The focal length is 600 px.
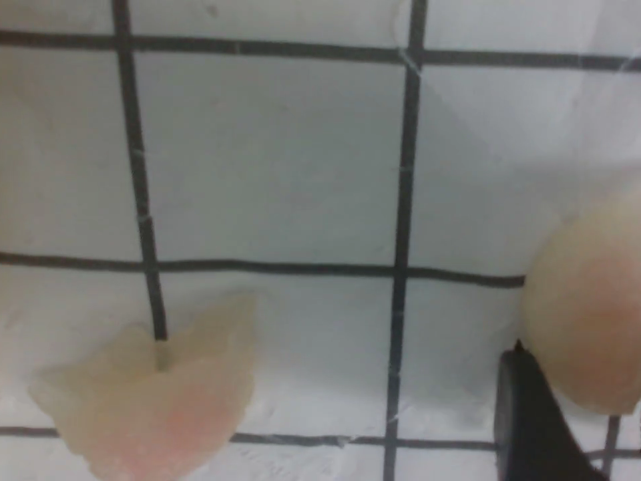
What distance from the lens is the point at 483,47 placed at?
103 mm

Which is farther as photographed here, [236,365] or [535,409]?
[236,365]

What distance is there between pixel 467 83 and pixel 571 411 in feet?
0.24

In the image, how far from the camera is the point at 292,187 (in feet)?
0.37

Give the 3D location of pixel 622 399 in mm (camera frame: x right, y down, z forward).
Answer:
(58, 31, 113)

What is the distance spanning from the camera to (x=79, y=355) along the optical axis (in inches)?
5.07

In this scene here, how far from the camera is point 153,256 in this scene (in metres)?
0.12

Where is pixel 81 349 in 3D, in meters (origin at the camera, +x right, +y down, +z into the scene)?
(-0.049, 0.023, 0.128)

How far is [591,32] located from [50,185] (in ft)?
0.33

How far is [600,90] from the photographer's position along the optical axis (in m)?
0.10

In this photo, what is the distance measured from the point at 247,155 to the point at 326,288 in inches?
1.18

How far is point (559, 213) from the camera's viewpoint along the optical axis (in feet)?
0.37

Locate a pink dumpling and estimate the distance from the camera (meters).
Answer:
[590, 300], 0.110 meters

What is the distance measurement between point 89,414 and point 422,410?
69 millimetres

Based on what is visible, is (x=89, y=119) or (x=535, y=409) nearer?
(x=535, y=409)

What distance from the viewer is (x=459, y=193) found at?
112 millimetres

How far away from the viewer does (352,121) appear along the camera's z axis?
0.11m
